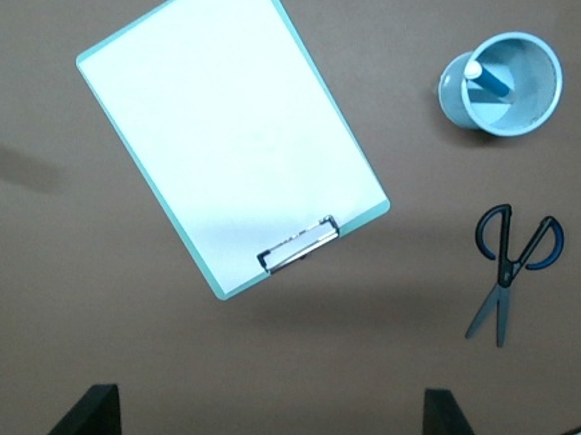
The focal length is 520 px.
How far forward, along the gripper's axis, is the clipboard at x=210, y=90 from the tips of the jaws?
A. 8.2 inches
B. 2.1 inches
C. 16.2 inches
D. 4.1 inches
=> C. 16.2 inches
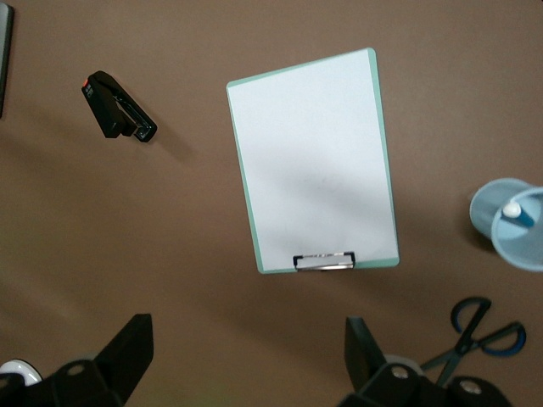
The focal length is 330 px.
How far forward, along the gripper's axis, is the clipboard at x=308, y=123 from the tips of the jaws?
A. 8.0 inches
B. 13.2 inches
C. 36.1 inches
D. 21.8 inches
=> B. 13.2 inches
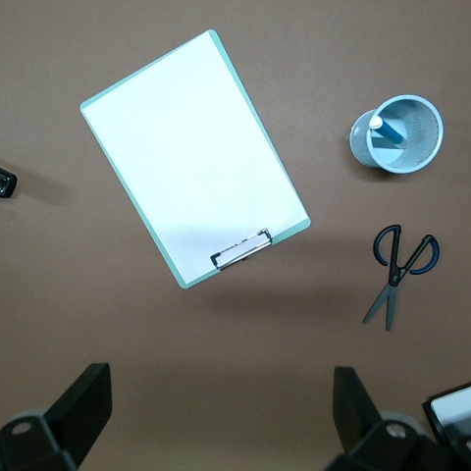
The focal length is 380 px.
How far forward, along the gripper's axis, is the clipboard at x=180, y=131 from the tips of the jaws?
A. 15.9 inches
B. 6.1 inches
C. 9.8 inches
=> A. 15.9 inches
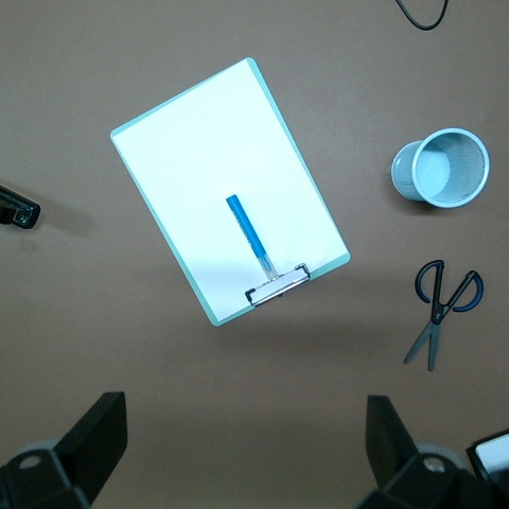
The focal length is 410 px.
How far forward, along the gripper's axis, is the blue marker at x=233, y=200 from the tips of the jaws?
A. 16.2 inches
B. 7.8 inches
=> A. 16.2 inches
